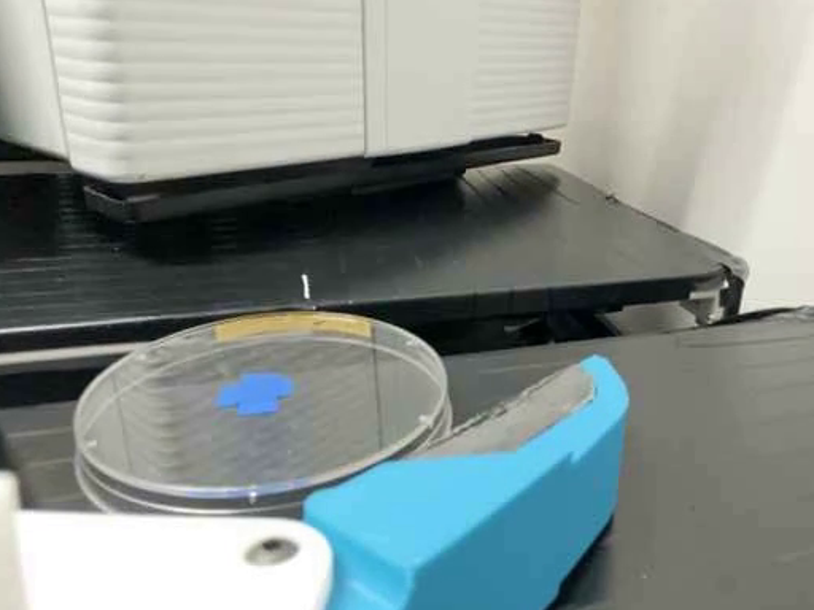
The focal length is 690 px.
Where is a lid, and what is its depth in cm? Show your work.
Location: (234, 416)
Edge pixels: (74, 422), (449, 405)
Size in pixels = √((449 − 74)² + (422 − 405)²) = 375 px
Physical size ≈ 9.0 cm
Distance = focal length × physical size / size in pixels = 690 × 9.0 / 375 = 16.6 cm
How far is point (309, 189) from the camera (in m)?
0.354
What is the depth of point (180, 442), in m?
0.164
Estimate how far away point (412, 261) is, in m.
0.322
